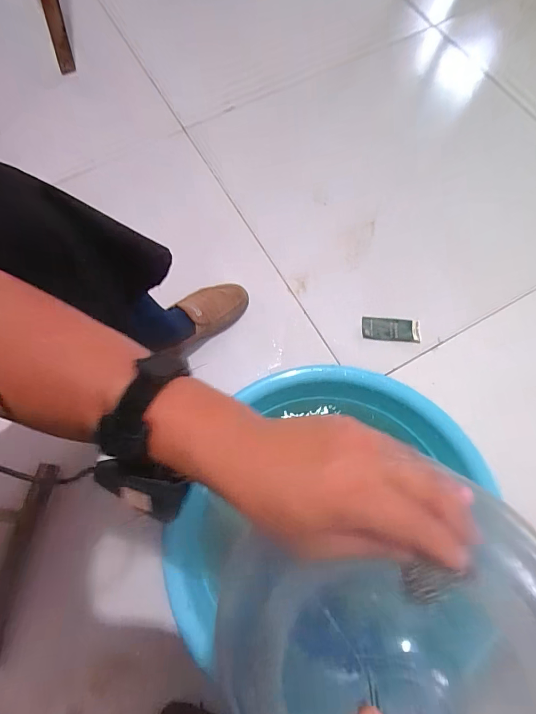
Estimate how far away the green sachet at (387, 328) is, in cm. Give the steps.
Opposite edges: (361, 328), (420, 332)
Real size ≈ 12.1 cm
Size in the image = sqrt((420 - 361)^2 + (332 - 328)^2) = 59 px
Focal length ≈ 380 px
Depth = focal length * real size / size in the image = 380 * 12.1 / 59 = 77.9 cm
